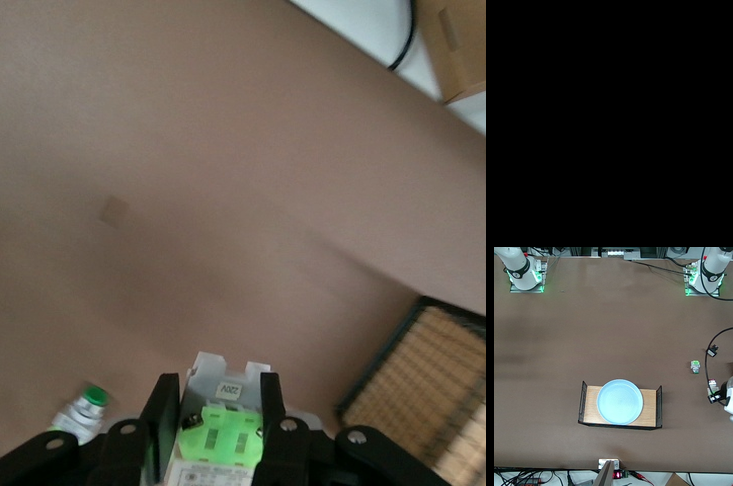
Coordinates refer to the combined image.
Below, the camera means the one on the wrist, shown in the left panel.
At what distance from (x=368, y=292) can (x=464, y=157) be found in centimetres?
17.3

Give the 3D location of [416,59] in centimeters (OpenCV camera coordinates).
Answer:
(18.1, -19.2, 40.8)

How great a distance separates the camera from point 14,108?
1.365 feet

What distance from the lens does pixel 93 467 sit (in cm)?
10.5

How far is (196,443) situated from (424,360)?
0.276 meters

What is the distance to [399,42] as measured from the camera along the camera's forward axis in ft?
1.337

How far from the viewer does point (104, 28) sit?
1.350 ft

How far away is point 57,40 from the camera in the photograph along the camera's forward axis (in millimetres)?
413

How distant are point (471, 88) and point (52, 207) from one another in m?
0.440

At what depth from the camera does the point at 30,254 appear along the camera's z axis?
16.52 inches

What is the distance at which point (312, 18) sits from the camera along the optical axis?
16.06 inches

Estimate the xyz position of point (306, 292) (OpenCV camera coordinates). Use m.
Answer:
(0.067, 0.052, 0.414)

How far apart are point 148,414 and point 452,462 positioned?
0.228m

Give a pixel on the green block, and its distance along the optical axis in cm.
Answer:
(221, 436), 15.0 cm

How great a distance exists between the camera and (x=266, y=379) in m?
0.151
